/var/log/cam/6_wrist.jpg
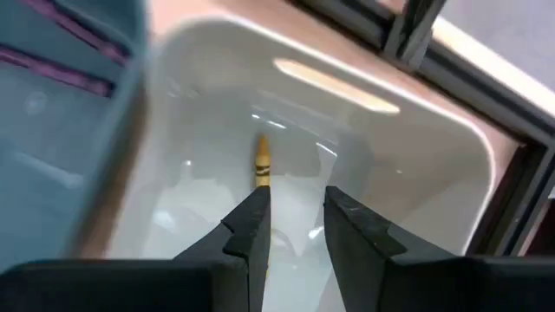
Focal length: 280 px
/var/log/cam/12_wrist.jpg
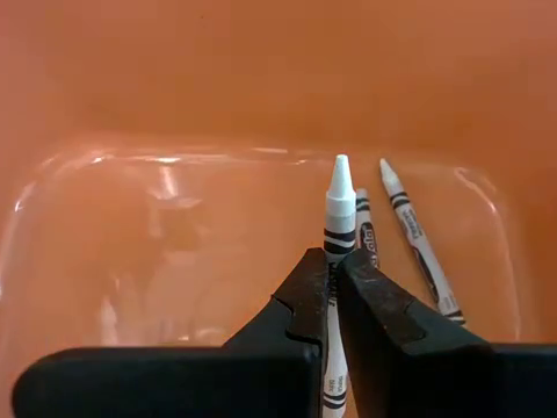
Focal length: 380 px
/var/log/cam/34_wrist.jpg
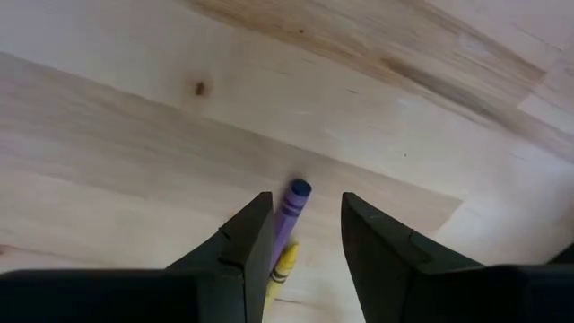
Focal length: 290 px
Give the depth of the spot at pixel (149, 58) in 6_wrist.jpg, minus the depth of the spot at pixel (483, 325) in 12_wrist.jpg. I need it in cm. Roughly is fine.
-2
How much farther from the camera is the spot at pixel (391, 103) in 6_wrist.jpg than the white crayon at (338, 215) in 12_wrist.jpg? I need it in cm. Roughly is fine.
2
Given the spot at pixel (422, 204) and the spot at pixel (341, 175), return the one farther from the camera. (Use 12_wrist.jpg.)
spot at pixel (422, 204)
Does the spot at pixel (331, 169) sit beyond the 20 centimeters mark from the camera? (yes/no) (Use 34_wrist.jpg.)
no
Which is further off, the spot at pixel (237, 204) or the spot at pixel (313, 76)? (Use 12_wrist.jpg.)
spot at pixel (237, 204)
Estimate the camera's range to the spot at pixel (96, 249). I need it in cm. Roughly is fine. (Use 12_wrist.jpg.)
17
